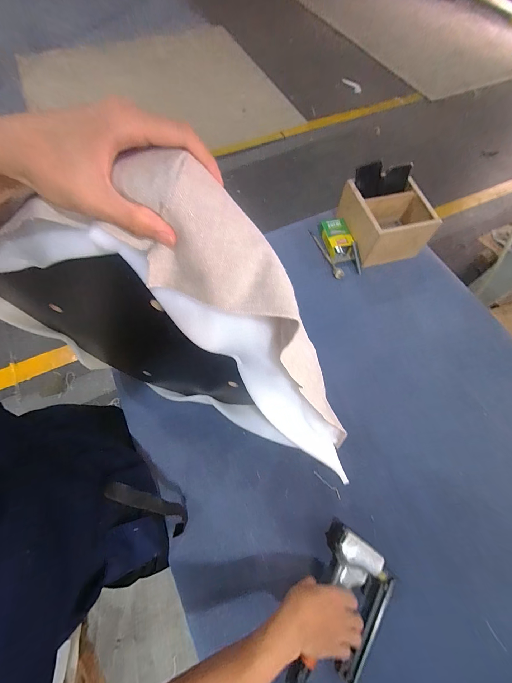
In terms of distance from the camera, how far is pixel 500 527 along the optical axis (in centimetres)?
57.7

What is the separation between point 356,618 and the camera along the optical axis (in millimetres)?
460

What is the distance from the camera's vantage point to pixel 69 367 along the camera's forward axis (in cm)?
149.5

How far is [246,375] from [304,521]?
15.05 inches

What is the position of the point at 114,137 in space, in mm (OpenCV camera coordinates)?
(-94, -135, 183)

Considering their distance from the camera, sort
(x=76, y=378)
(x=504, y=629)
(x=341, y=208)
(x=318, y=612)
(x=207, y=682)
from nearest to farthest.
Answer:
(x=207, y=682) < (x=318, y=612) < (x=504, y=629) < (x=341, y=208) < (x=76, y=378)

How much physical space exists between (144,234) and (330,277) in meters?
0.679

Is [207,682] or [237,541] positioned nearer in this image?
[207,682]

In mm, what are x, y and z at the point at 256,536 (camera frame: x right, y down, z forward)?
(2, 392, 557)

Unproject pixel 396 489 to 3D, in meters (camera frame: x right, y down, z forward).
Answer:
(0.297, 0.312, 0.584)

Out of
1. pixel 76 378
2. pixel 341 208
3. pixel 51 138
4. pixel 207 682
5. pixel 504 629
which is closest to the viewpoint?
pixel 51 138

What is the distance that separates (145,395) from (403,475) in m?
0.607

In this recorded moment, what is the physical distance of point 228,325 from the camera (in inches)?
11.64

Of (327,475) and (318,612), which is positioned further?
(327,475)

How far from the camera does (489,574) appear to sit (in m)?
0.554

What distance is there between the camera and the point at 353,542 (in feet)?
1.725

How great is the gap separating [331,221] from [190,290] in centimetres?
76.2

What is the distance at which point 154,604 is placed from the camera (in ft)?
3.598

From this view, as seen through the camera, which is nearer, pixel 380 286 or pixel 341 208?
pixel 380 286

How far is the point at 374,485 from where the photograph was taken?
0.594 meters

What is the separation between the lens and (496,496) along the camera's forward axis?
0.595 m

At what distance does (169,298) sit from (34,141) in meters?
0.137

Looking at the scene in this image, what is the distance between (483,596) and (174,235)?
83.6 cm
